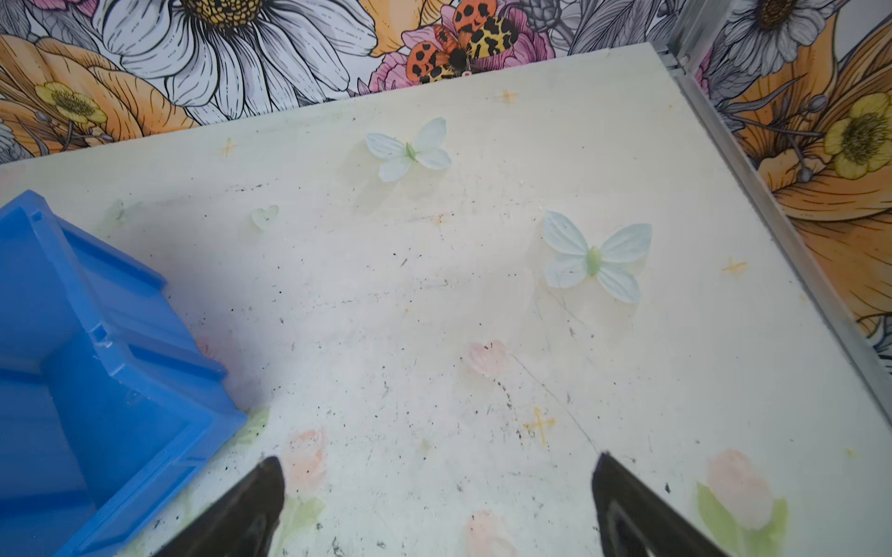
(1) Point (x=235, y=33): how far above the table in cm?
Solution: It's 8.0 centimeters up.
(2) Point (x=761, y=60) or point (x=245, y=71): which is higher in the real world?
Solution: It's point (x=245, y=71).
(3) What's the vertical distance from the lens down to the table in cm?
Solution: The camera is at 28.3 centimeters.
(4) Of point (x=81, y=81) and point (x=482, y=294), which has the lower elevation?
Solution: It's point (x=482, y=294).
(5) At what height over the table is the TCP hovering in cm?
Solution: The tips are 17.7 centimeters up.
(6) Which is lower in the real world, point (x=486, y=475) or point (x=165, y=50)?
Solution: It's point (x=486, y=475).
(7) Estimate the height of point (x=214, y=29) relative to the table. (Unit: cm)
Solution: Its height is 8.7 centimeters.
